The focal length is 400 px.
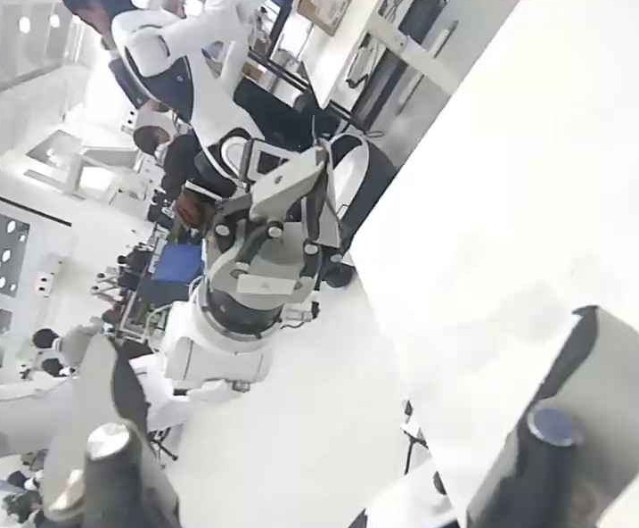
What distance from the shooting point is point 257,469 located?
73.30 inches

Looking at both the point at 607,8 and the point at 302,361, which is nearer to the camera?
the point at 607,8

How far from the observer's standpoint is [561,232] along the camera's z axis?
30.7cm

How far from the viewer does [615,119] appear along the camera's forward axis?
0.30 meters

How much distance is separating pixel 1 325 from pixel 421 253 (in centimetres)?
496.2

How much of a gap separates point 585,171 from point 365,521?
76.4 centimetres

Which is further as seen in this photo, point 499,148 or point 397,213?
point 397,213

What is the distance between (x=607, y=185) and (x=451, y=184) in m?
0.19

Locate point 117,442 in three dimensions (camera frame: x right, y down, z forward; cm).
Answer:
(-4.0, 3.6, 8.1)

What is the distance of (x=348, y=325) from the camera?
1.67 metres

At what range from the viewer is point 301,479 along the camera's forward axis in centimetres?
151.1

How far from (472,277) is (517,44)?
0.27 meters

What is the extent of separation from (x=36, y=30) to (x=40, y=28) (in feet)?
0.20

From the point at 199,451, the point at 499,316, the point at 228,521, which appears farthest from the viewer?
the point at 199,451

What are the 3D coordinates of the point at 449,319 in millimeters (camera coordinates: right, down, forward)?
(136, 59, 394)

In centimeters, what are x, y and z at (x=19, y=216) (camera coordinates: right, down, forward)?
(-285.7, -41.4, 423.7)

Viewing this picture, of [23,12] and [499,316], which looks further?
[23,12]

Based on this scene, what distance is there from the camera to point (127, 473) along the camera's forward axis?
7.5 centimetres

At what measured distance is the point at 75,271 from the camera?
434.7cm

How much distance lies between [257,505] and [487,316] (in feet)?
5.79

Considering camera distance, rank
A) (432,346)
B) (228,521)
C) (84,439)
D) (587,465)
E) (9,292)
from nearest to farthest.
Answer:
(587,465) < (84,439) < (432,346) < (228,521) < (9,292)

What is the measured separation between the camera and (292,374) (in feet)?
6.42

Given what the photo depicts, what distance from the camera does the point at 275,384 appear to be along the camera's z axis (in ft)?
6.80
